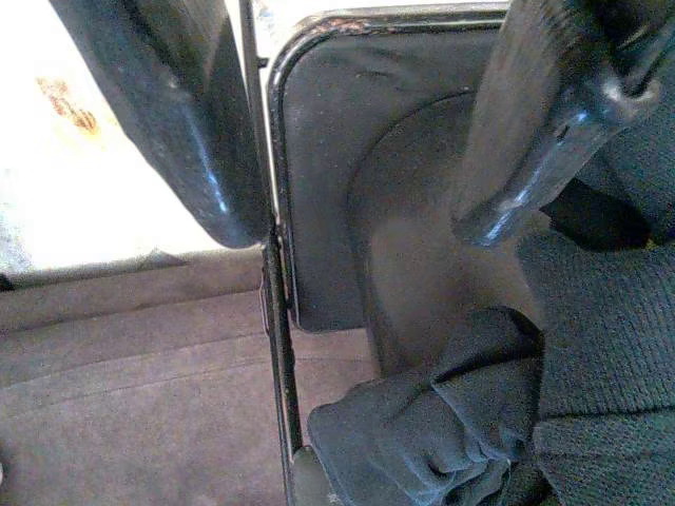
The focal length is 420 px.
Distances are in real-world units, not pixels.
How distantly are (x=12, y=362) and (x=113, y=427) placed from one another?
0.523 ft

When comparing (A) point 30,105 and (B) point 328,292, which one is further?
(A) point 30,105

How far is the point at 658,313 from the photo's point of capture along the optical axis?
0.082 meters

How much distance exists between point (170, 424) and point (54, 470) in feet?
0.565

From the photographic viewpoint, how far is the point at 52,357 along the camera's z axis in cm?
53.8

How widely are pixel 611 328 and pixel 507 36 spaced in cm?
6.1

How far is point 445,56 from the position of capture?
0.952 ft

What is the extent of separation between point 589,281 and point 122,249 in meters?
0.806

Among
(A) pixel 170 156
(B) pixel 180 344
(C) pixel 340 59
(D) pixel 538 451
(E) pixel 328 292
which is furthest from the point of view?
(B) pixel 180 344

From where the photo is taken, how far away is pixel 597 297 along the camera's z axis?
90 millimetres

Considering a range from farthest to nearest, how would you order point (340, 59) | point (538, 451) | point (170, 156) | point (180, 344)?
point (180, 344), point (340, 59), point (538, 451), point (170, 156)

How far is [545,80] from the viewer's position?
61mm

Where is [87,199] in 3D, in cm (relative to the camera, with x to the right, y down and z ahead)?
(-42.9, -9.9, 70.4)

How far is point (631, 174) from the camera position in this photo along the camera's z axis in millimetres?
89

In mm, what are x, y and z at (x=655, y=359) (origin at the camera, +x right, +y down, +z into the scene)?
(61, 20, 79)

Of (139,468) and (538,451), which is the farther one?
(139,468)

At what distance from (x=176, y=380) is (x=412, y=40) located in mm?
466

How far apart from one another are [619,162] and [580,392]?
5.0cm

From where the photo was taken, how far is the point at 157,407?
1.730 ft

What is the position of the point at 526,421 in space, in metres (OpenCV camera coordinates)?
(0.047, 0.041, 0.104)

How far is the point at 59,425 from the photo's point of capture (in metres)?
0.522

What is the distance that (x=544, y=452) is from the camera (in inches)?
3.42
